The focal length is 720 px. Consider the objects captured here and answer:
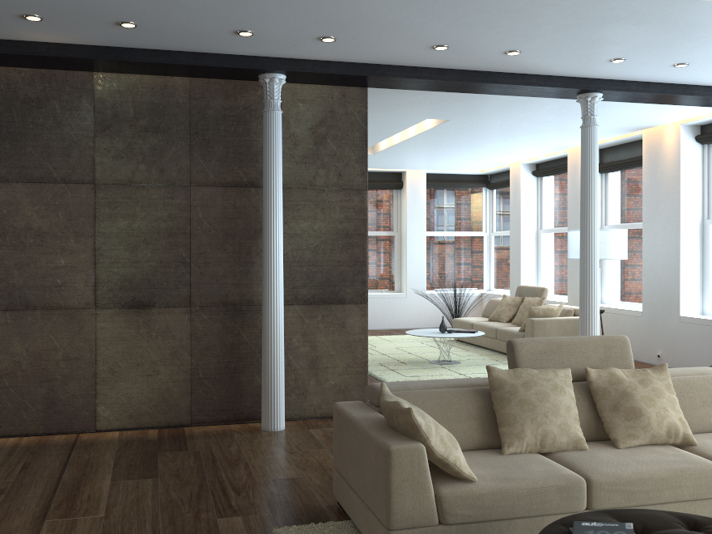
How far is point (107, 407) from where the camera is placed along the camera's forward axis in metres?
5.75

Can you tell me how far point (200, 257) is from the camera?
5.94 meters

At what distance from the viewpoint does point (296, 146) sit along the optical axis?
6143 mm

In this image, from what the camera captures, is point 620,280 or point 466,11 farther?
point 620,280

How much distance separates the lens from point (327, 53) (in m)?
5.57

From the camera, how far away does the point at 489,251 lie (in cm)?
1445

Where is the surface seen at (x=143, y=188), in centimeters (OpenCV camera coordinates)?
(-173, -64, 580)

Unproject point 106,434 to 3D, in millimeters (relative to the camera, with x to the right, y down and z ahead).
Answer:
(-1998, 1337, 5697)

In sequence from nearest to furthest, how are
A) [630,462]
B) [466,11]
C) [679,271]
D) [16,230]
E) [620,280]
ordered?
[630,462] < [466,11] < [16,230] < [679,271] < [620,280]

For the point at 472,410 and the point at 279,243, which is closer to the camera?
the point at 472,410

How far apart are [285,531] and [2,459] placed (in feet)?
8.21

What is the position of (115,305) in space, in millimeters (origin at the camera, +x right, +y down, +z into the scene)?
(-1950, 311, 5757)

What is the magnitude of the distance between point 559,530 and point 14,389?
441 cm

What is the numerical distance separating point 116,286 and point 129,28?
6.67 ft

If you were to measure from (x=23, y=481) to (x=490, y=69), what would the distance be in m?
4.72

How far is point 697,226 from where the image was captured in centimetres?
892

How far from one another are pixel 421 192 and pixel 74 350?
354 inches

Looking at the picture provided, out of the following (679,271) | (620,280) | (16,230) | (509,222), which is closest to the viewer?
(16,230)

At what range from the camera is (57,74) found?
5.60 meters

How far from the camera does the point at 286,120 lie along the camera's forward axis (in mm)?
6117

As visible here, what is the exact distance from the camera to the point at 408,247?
13646 millimetres

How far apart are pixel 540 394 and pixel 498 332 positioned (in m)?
6.42

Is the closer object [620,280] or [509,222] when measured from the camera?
[620,280]
